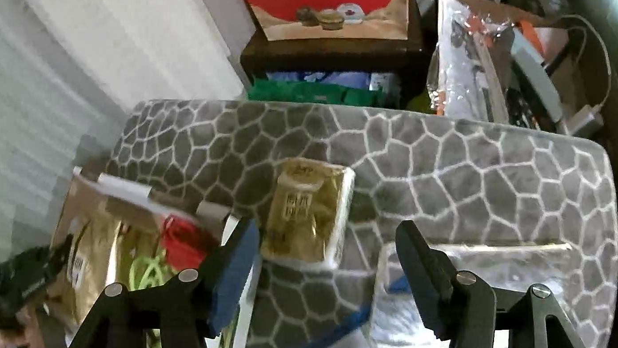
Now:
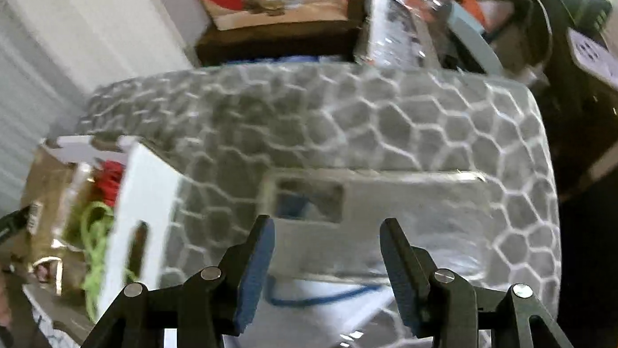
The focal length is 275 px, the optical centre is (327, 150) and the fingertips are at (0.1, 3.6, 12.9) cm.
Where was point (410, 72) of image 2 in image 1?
[512, 132]
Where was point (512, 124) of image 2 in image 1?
[593, 190]
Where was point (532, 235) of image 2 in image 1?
[597, 294]
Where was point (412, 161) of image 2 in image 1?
[515, 232]
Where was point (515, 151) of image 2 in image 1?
[593, 218]
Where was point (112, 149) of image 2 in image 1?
[177, 205]
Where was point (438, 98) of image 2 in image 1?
[536, 163]
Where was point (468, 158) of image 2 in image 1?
[558, 227]
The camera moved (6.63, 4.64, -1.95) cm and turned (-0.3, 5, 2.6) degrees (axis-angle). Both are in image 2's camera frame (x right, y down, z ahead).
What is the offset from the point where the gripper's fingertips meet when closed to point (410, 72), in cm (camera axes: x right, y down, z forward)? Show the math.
In image 1: (512, 132)
Lens distortion: too large to triangulate
Depth by eye ~ 23.2 cm
Right of the camera ~ 7.5 cm
Down from the camera ~ -7.0 cm
From the fingertips = (right, down, depth) - fingertips = (7.5, -7.0, 23.2) - (0.1, 3.6, 12.9) = (7.4, -10.6, 10.3) cm
Between the fingers? no
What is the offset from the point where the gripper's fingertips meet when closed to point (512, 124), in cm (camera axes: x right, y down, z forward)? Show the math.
In image 1: (593, 190)
Lens distortion: too large to triangulate
Depth by eye ~ 19.6 cm
Right of the camera ~ 16.0 cm
Down from the camera ~ -2.2 cm
From the fingertips = (right, down, depth) - fingertips = (16.0, -2.2, 19.6) - (0.1, 3.6, 12.9) = (15.9, -5.8, 6.7) cm
Between the fingers? no
